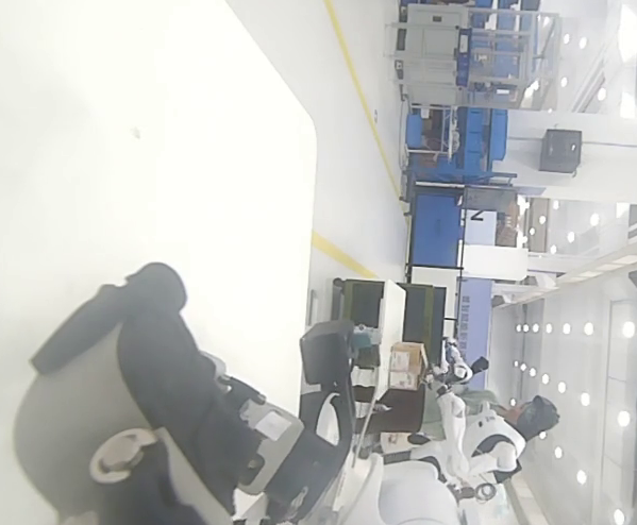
- Depth reading at the spot at pixel (602,174)? Use a full sentence.
- In camera coordinates, the spot at pixel (602,174) has a depth of 5.2 m.
- depth from camera for the spot at pixel (537,169)
Use a full sentence.
- The distance from the camera to the spot at pixel (537,169) is 5.5 m.
- Give me the range from the camera to the spot at pixel (568,302). Use a full sentence.
- The spot at pixel (568,302) has a depth from the camera of 6.2 m.
